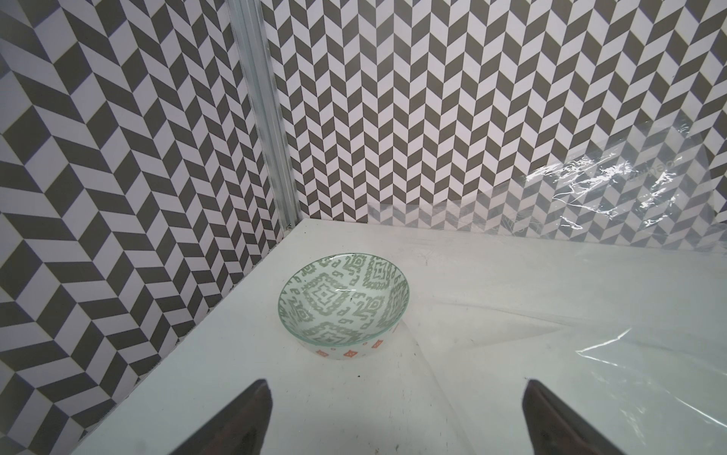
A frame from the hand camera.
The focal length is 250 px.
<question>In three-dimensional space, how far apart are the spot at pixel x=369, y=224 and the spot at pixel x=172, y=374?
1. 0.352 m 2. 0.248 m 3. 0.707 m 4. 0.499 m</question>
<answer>1</answer>
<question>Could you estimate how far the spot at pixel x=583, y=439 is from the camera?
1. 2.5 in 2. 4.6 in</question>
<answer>1</answer>
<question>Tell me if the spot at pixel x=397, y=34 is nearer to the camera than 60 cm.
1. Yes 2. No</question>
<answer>1</answer>
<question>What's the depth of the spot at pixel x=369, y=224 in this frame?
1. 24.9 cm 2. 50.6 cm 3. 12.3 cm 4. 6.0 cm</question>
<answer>2</answer>
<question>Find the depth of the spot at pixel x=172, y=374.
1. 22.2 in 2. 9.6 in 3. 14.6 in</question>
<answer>2</answer>
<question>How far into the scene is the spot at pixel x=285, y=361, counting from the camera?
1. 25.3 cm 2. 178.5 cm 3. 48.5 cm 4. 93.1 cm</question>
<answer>1</answer>
